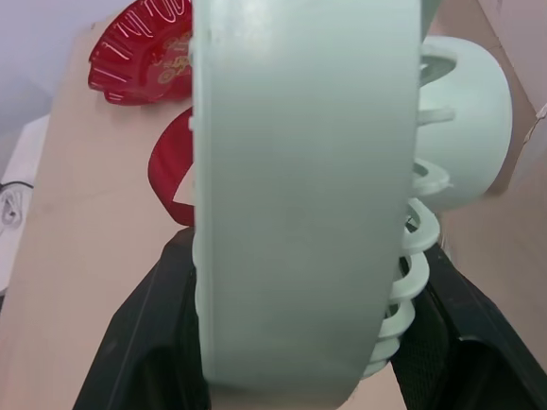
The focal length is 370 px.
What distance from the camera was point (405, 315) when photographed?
0.211 feet

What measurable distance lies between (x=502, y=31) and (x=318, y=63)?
35.1 cm

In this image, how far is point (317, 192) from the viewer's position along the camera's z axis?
5.5cm

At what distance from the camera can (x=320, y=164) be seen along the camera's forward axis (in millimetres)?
55

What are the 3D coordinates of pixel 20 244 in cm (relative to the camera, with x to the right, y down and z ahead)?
(-28.3, 4.4, 41.1)

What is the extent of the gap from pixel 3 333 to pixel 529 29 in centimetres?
52.9

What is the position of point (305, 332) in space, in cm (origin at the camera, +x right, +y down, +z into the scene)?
(0.5, 2.0, 5.8)

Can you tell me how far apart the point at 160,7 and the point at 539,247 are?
1.739 feet

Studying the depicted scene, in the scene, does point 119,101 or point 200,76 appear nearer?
point 200,76

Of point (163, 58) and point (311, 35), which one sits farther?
point (163, 58)

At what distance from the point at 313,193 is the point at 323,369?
3.0 centimetres

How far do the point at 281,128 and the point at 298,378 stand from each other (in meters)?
0.041

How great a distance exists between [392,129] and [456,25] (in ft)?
1.235

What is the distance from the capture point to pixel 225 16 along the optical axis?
5.5 cm

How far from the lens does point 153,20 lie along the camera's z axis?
51.6cm

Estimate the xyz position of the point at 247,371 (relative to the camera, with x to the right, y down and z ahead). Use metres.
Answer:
(-0.004, 0.027, 0.061)

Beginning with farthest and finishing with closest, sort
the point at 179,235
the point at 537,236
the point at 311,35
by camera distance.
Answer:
the point at 537,236 > the point at 179,235 > the point at 311,35

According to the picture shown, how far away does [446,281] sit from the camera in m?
0.066

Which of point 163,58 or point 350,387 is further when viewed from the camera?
point 163,58

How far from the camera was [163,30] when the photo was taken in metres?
0.518

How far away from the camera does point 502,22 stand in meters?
0.314

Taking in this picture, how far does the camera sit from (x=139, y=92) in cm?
43.9

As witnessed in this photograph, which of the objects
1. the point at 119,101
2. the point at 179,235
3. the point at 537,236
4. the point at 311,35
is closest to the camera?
the point at 311,35
